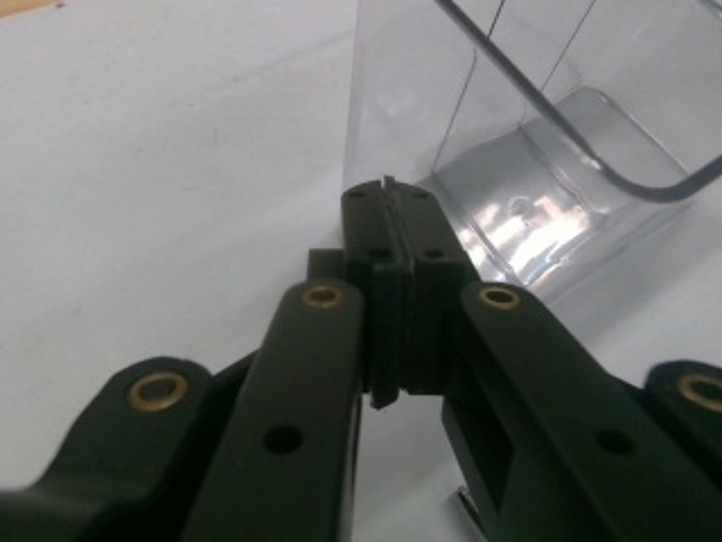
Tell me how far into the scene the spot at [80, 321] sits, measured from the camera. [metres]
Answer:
Roughly 0.144 metres
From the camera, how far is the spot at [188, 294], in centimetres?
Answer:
Roughly 15.0 centimetres
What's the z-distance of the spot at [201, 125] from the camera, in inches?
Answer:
Roughly 6.9 inches
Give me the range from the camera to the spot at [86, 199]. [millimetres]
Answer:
Roughly 160 millimetres
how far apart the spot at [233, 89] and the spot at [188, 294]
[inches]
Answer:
Roughly 3.3 inches
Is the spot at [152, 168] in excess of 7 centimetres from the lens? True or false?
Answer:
True
